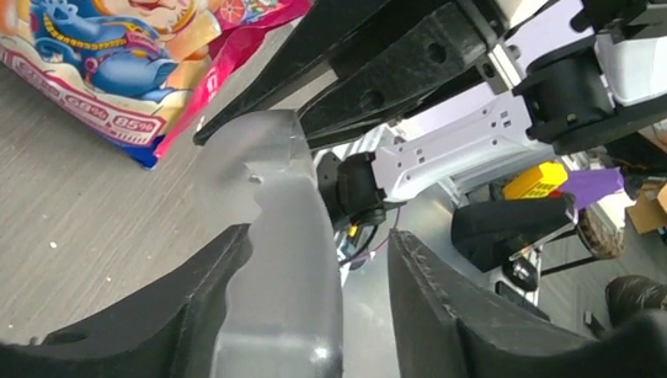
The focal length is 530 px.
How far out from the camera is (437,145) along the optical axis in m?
0.601

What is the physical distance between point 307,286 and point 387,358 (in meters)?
0.680

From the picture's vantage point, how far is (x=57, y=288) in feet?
1.651

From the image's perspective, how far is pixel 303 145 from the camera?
7.87 inches

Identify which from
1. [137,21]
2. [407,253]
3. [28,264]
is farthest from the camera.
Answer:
[28,264]

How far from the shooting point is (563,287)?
2.635 metres

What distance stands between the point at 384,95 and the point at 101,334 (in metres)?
0.152

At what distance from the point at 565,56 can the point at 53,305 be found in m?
0.540

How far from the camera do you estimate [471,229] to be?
963mm

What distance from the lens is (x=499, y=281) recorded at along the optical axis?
1.000m

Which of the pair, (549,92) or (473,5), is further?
(549,92)

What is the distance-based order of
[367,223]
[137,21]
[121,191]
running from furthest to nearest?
1. [367,223]
2. [121,191]
3. [137,21]

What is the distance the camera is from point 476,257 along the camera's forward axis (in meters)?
0.981

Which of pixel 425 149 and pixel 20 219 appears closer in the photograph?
pixel 20 219

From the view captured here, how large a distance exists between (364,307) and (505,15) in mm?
631

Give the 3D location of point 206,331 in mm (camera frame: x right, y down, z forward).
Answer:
(-20, 23, 86)

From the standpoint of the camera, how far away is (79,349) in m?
0.042

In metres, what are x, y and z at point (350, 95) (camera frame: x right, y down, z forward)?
(0.007, -0.037, 0.207)

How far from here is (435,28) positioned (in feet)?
0.579

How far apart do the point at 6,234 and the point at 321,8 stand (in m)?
0.430

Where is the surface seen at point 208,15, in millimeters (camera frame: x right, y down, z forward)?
(-103, -143, 431)

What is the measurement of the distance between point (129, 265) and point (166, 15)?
0.266 metres

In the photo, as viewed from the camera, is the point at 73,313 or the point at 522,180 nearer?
the point at 73,313
